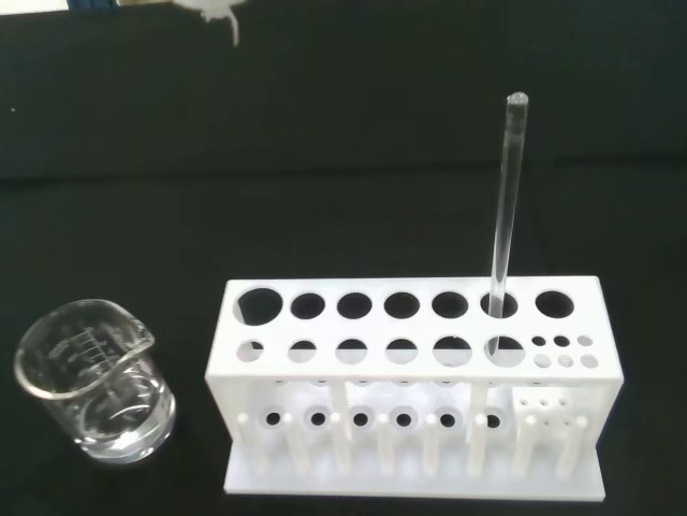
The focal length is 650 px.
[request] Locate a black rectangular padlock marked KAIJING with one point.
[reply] There isn't a black rectangular padlock marked KAIJING in this view.
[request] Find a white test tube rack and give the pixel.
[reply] (413,376)
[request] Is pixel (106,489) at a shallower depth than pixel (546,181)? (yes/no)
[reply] Yes
